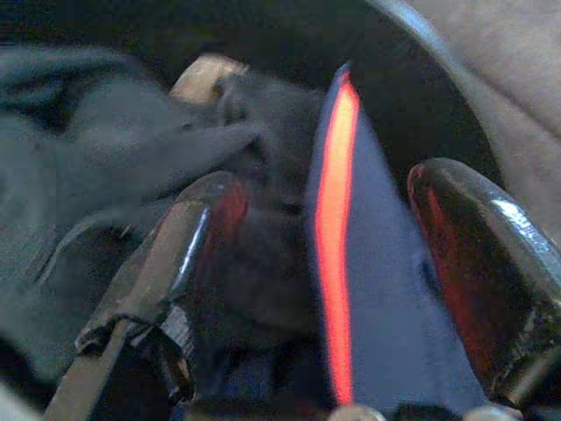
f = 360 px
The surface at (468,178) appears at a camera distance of 8 cm.
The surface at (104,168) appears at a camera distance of 11 cm.
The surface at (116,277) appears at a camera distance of 6 cm.
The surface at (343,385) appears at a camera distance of 9 cm.
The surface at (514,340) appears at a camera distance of 6 cm.
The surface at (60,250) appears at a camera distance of 9 cm.
